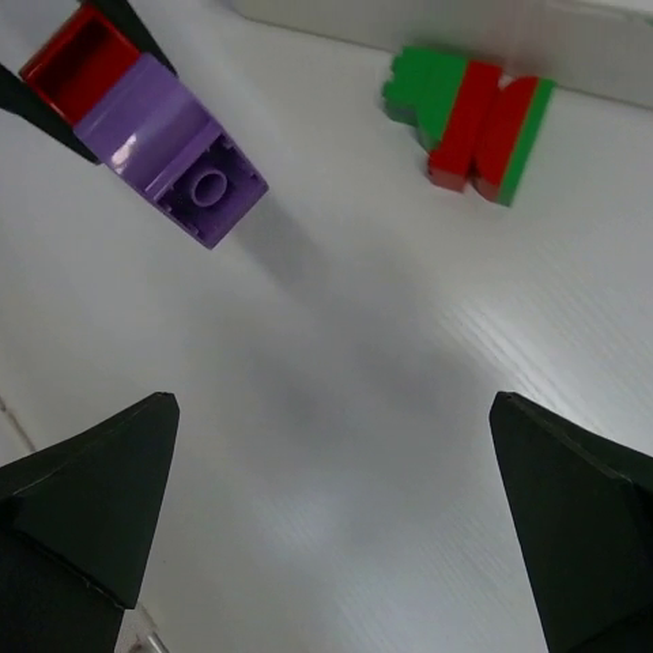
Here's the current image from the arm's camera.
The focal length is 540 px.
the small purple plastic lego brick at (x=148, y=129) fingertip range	3.7 in.
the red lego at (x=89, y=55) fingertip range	5.5 in.
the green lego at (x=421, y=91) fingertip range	8.8 in.
